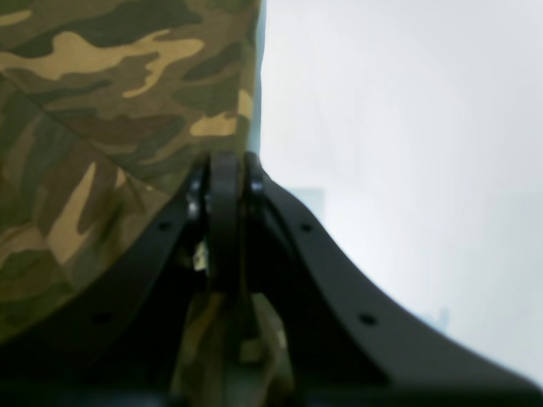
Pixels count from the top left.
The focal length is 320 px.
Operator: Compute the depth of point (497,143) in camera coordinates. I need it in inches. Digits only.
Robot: 6.2
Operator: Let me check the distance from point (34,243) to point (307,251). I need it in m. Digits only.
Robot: 0.144
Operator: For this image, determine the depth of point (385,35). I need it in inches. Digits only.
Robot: 5.8
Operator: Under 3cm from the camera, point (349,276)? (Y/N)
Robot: N
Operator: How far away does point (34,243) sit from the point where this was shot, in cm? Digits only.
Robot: 14.6
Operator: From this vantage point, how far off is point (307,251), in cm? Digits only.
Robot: 7.4
